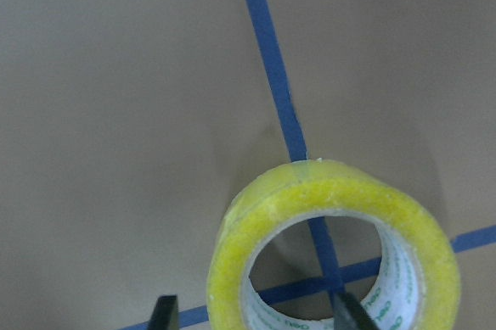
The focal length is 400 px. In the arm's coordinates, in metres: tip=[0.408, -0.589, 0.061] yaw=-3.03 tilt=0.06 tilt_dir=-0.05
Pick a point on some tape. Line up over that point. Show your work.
Tape: at (327, 198)
Going straight down, the gripper lands at: (254, 291)
Gap right in the picture ≈ 0.032 m
Gap up in the picture ≈ 0.044 m
Picture right, in the arm's axes = (cos(yaw), sin(yaw)) = (cos(-3.03), sin(-3.03)) = (-0.994, -0.111)
Picture up, in the arm's axes = (-sin(yaw), cos(yaw)) = (0.111, -0.994)
Move = gap right × picture right + gap up × picture up = 0.032 × (-0.994, -0.111) + 0.044 × (0.111, -0.994) = (-0.027, -0.047) m
Target = tip + move = (0.408, -0.589) + (-0.027, -0.047) = (0.381, -0.636) m
Distance to move = √((-0.027)² + (-0.047)²) = 0.054 m
Lined up to begin with (within 0.02 m)? 0.054 ≥ 0.02, so no
